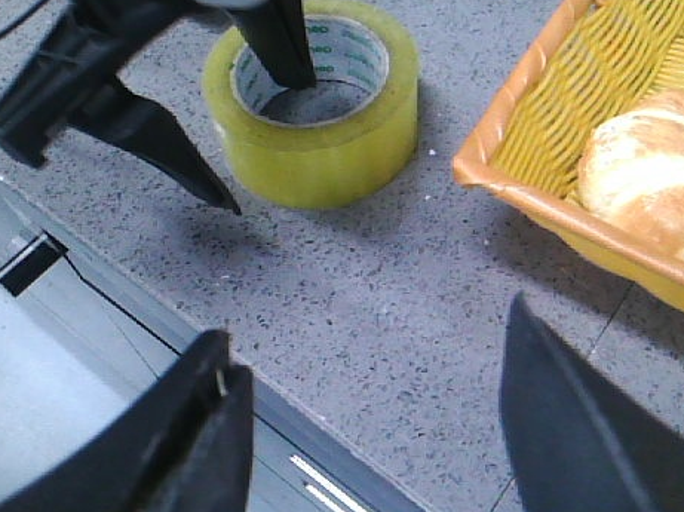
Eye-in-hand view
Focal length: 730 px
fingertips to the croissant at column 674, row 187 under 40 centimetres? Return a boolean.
True

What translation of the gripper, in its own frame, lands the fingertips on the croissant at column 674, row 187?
Right 12.2 centimetres, down 3.5 centimetres, forward 17.5 centimetres

